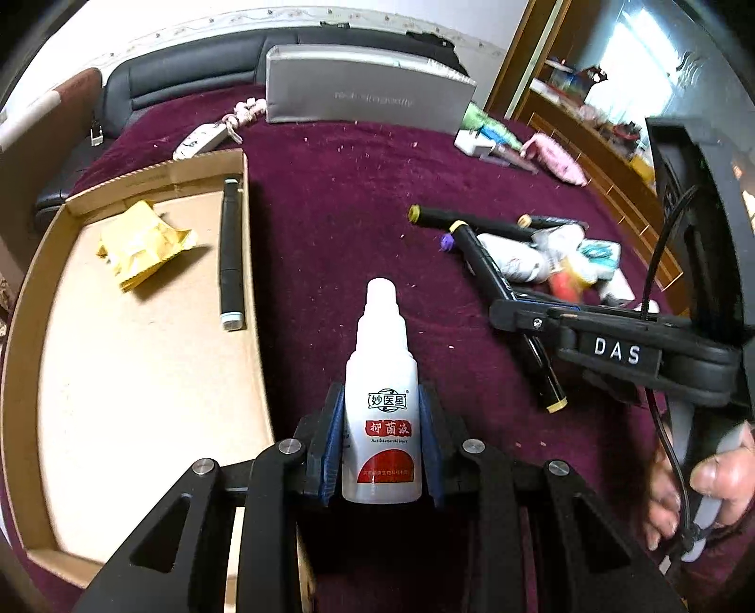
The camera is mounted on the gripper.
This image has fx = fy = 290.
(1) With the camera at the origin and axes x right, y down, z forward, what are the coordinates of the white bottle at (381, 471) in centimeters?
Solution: [0.1, 5.4, 9.3]
